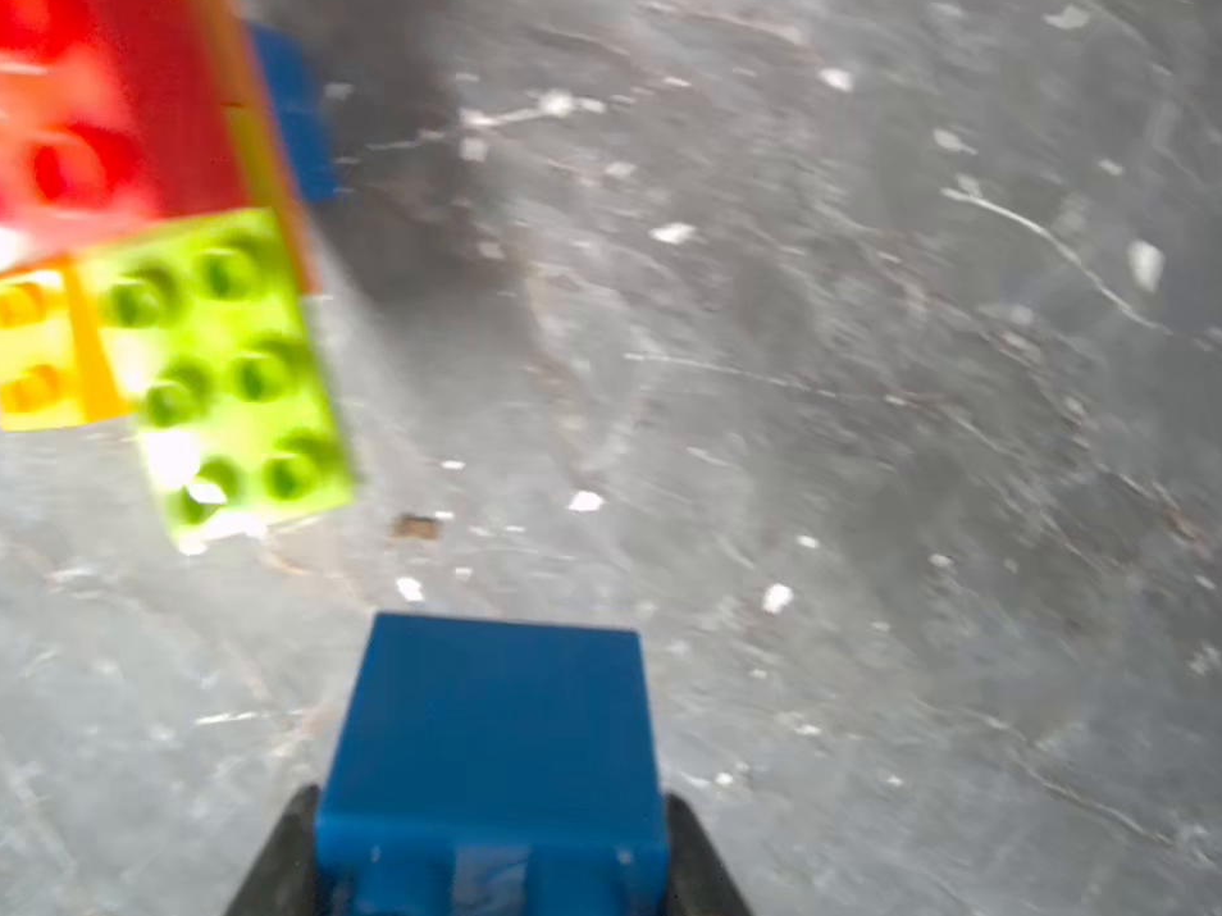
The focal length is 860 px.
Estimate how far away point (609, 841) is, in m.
0.078
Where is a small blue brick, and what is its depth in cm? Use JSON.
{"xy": [492, 817], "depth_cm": 7.9}
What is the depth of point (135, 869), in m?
0.230
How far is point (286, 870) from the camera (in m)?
0.078
